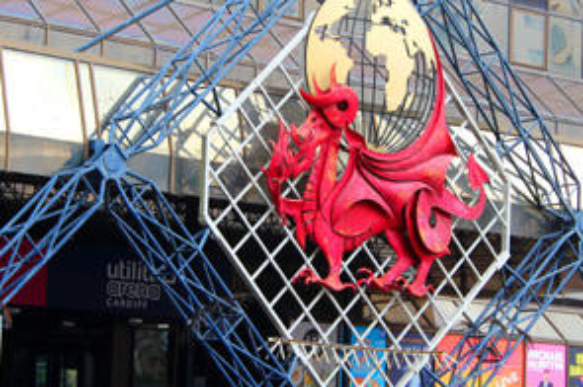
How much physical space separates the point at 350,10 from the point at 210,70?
275 cm

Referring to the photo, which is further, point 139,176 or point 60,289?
point 60,289

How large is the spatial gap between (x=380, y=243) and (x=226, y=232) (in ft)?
9.61

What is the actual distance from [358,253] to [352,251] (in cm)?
93

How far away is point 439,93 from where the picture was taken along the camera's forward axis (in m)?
27.4

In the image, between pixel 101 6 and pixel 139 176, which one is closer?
pixel 139 176

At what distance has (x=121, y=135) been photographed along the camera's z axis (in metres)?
23.8

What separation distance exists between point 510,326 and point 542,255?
1571mm

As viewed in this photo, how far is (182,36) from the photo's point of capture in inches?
1158

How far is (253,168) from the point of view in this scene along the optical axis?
2574 cm

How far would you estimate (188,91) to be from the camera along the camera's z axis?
2439cm

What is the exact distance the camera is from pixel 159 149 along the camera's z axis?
2502 cm

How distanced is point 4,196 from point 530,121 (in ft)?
32.4

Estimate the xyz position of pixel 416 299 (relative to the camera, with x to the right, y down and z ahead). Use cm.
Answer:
(208, 176, 2828)

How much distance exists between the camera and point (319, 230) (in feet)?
85.3

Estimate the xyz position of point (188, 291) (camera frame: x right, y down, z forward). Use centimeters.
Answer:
(-145, 138, 2402)

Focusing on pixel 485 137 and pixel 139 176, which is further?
pixel 485 137

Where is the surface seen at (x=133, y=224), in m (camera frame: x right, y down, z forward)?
(-2.64, 0.51, 28.38)

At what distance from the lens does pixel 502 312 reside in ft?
92.8

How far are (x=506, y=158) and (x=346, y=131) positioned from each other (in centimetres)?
382

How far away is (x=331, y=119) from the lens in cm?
2588
